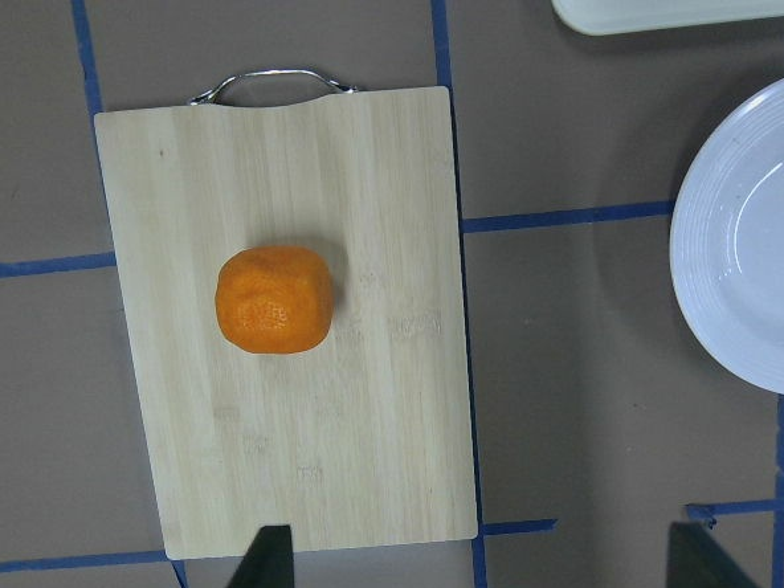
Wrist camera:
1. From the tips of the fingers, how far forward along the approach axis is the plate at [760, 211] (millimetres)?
Ignoring sideways offset, the plate at [760, 211] is ahead of the fingertips along the approach axis by 282 millimetres.
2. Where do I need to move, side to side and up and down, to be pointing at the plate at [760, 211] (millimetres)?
Relative to where the gripper currently aims, the plate at [760, 211] lies 222 millimetres right and 105 millimetres up.
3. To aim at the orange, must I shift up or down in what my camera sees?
Going by the hand-eye camera, the hand must shift toward the orange up.
